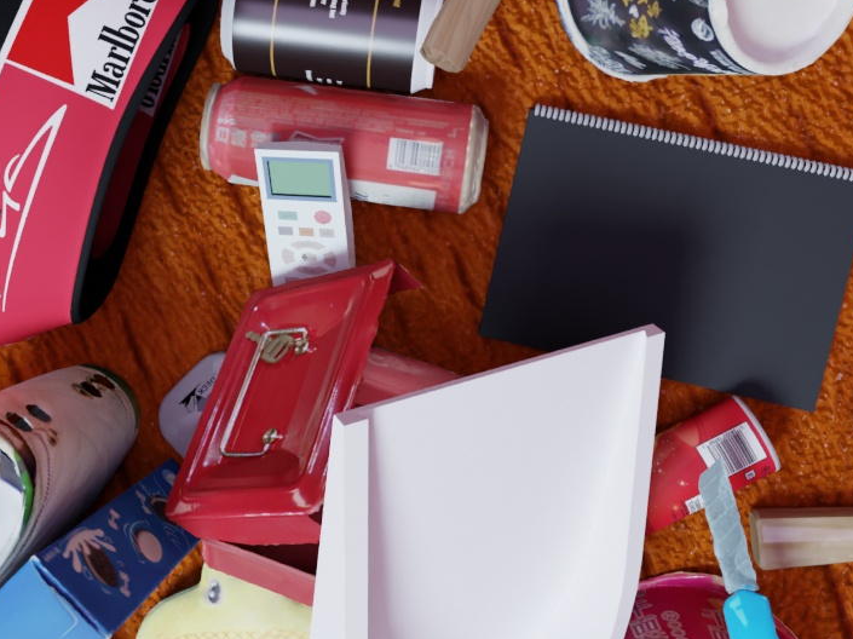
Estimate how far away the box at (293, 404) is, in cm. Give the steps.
Edge pixels: (398, 264), (206, 564)
Real span ~ 20.6 cm
Span in the image = sqrt((398 - 206)**2 + (564 - 264)**2) = 356 px
Focal length ~ 1110 px
Distance from the camera = focal length * real span / span in the image = 1110 * 20.6 / 356 = 64.2 cm
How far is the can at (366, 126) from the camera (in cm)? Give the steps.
Edge pixels: (201, 126), (484, 162)
Real span ~ 17.5 cm
Span in the image = sqrt((484 - 201)**2 + (162 - 126)**2) = 285 px
Distance from the camera = focal length * real span / span in the image = 1110 * 17.5 / 285 = 68.2 cm
